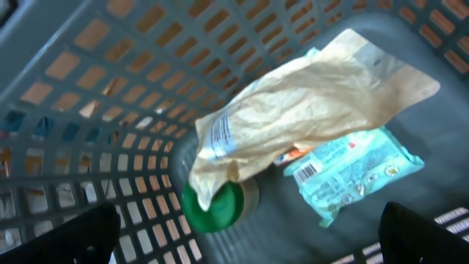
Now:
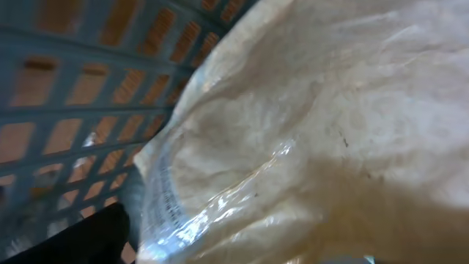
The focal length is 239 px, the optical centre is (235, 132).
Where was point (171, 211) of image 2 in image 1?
[225, 135]
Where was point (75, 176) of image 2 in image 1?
[172, 113]
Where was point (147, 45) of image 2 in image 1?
[240, 60]
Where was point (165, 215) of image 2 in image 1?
[221, 136]
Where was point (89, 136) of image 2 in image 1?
[193, 93]
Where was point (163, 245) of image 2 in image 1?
[217, 149]
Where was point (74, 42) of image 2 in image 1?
[220, 48]
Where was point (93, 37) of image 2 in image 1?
[226, 49]
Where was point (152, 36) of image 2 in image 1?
[244, 57]
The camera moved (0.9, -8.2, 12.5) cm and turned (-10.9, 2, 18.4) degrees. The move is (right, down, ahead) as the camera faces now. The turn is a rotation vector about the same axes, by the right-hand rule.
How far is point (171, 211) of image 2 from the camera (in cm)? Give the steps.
Match in image 1: (225, 135)
Lens distortion: small
With the camera's turn undone = (225, 135) rotated by (10.9, -2, -18.4) degrees = (211, 94)
Disparity in y = 94 − 211 = -117 px
Pixels from centre = 94 − 132 = -38 px
Depth = (focal length × move down − pixels from centre × move ahead) / disparity = (239 × (-8.2) − (-38) × 12.5) / (-117) = (-1959.8 − (-475)) / (-117) = -1484.8 / (-117) = 12.7 cm
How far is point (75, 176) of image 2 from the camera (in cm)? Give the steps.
Match in image 1: (172, 113)
Lens distortion: small
With the camera's turn undone = (172, 113) rotated by (10.9, -2, -18.4) degrees = (151, 90)
Disparity in y = 90 − 176 = -86 px
Pixels from centre = 90 − 132 = -42 px
Depth = (focal length × move down − pixels from centre × move ahead) / disparity = (239 × (-8.2) − (-42) × 12.5) / (-86) = (-1959.8 − (-525)) / (-86) = -1434.8 / (-86) = 16.7 cm
